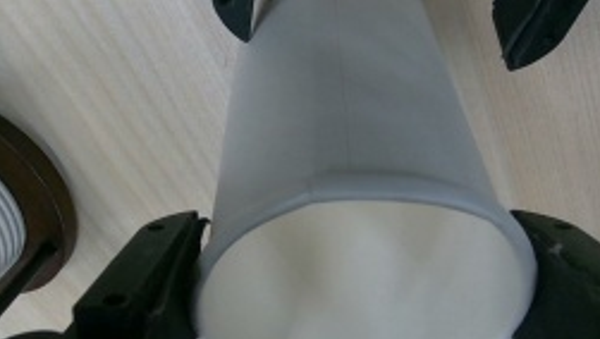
The photo places the spot at pixel (448,175) at a depth of 7.0 cm.
The spot at pixel (63,325) sits 28.7 cm from the camera.
The camera sees the cup located at (354,137) at a depth of 7.1 cm.
Of the spot at pixel (383,182) and the spot at pixel (350,335), the more distant from the viewpoint is the spot at pixel (350,335).
The depth at the spot at pixel (70,72) is 20.9 cm.
